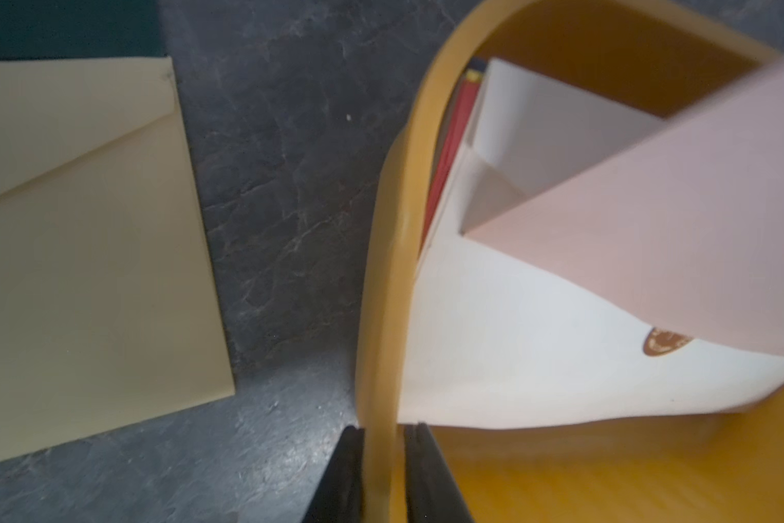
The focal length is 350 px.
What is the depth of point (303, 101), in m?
0.126
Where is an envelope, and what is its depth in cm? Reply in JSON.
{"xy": [60, 326], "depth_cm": 10.8}
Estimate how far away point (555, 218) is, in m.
0.074
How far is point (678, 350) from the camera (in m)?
0.131
